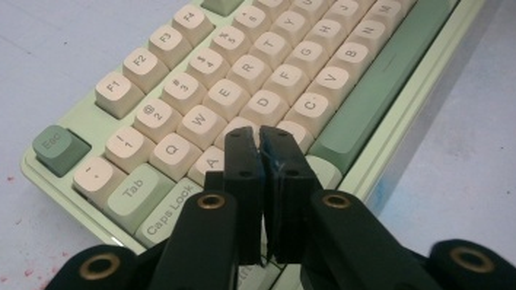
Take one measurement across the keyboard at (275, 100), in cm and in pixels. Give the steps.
Physical span ≈ 21.2 cm
Opposite edges: (22, 161), (448, 59)
Span in pixels = √((448 − 22)² + (161 − 59)²) = 438 px
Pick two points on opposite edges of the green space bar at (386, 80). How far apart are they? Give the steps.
Physical span ≈ 1.7 cm
Opposite edges: (369, 69), (400, 89)
Span in pixels = √((400 − 369)² + (89 − 69)²) = 37 px
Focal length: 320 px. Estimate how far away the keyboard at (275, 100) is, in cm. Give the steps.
Distance = focal length × physical span ÷ span in pixels = 320 × 21.2 ÷ 438 = 15.5 cm
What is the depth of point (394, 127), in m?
0.140
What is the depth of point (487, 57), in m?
0.178
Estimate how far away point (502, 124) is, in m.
0.157
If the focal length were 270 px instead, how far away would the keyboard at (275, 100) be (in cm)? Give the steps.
Distance = focal length × physical span ÷ span in pixels = 270 × 21.2 ÷ 438 = 13.1 cm
